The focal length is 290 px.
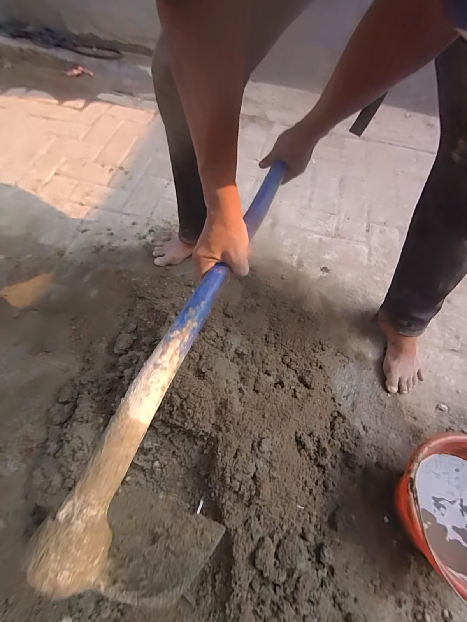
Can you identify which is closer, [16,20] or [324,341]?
[324,341]

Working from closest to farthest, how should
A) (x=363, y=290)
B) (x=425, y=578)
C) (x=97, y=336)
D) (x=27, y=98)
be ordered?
(x=425, y=578), (x=97, y=336), (x=363, y=290), (x=27, y=98)

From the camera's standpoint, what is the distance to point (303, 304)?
32.57 inches

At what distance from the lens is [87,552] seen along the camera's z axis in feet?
0.741

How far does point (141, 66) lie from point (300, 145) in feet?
3.876

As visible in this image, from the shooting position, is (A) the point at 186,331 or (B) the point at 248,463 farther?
(B) the point at 248,463

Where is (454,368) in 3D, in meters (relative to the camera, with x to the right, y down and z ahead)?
(0.572, 0.150, 0.745)

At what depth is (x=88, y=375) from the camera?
0.687 metres

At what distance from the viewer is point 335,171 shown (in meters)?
1.111

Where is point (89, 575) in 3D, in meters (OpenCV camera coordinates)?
(-0.114, 0.210, 0.228)

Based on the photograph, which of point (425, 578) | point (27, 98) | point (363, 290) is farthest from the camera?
point (27, 98)

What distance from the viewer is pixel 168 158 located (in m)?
1.077

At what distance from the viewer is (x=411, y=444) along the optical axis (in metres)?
0.656

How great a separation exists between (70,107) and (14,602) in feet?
5.191

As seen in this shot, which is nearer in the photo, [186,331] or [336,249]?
[186,331]

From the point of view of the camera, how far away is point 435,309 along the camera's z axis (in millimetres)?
663

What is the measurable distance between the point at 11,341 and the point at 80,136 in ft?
2.849

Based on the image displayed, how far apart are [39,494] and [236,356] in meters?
0.477

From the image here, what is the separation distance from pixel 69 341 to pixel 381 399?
0.816m

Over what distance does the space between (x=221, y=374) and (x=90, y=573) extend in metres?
0.366

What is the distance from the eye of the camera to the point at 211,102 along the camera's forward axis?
0.372 meters

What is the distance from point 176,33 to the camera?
1.095 feet

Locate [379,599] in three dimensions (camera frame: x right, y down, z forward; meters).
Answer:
(0.253, 0.500, 0.497)
